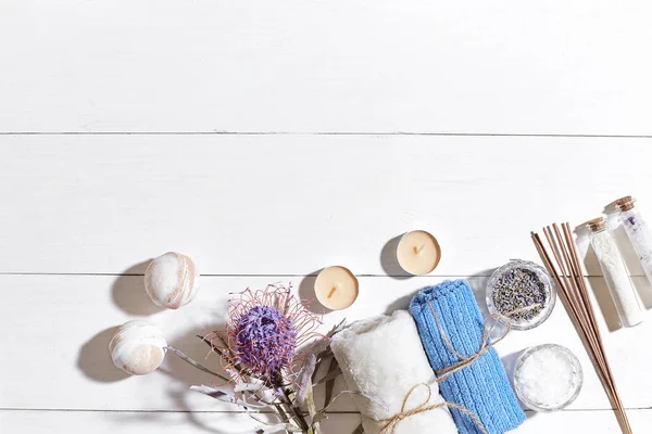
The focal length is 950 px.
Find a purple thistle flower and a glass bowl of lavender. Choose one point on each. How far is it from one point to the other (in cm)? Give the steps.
Purple thistle flower: at (265, 333), depth ≈ 76.5 cm
Glass bowl of lavender: at (521, 293), depth ≈ 82.3 cm
Offset across the image ≈ 21.8 cm
Depth offset = 82.3 - 76.5 = 5.8 cm
Total distance = √(offset across the image² + depth offset²) = √(21.8² + 5.8²) = 22.6 cm
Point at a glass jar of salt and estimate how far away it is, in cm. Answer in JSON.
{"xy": [615, 273], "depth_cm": 83.1}
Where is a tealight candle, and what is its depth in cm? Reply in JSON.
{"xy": [336, 288], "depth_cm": 84.0}
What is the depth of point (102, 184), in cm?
86.6
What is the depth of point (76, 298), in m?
0.862
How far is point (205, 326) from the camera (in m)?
0.856
